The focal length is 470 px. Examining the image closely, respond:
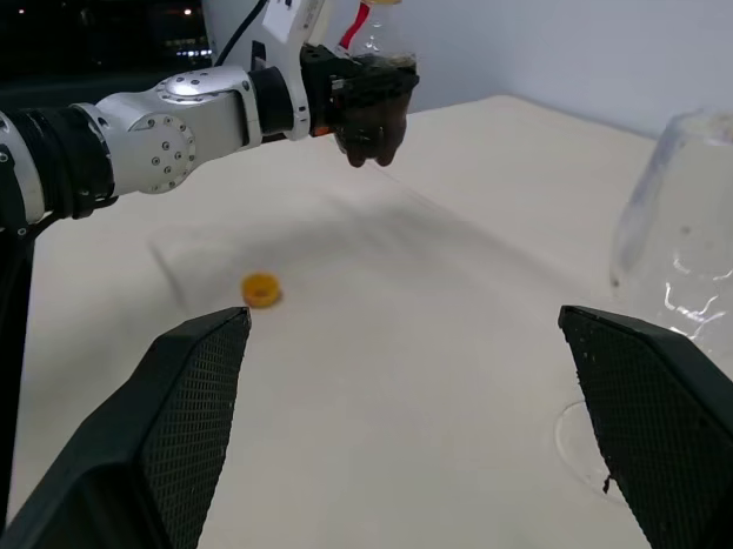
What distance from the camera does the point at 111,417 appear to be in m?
0.061

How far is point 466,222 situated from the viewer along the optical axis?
18.29 inches

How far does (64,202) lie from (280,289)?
16.4cm

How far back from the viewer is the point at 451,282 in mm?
385

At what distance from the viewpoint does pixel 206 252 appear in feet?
1.391

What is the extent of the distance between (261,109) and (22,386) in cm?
24.6

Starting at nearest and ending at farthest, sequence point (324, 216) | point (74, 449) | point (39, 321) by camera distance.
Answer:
1. point (74, 449)
2. point (39, 321)
3. point (324, 216)

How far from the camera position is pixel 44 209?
0.860 ft

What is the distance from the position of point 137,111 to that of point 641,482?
313 mm

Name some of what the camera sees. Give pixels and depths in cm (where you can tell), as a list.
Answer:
- held bottle (371, 48): 34.9 cm
- glass (682, 220)

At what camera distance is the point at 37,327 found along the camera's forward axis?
34.4 centimetres

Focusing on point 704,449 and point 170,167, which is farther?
point 170,167

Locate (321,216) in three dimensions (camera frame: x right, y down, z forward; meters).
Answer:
(-0.046, -0.059, 0.476)

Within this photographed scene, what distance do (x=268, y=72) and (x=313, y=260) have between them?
0.159 meters

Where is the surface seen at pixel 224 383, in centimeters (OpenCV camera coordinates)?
(-2.6, 2.0, 8.4)

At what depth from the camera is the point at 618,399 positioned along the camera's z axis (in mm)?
82

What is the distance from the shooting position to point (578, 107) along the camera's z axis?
72.6 cm

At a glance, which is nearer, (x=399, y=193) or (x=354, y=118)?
(x=354, y=118)
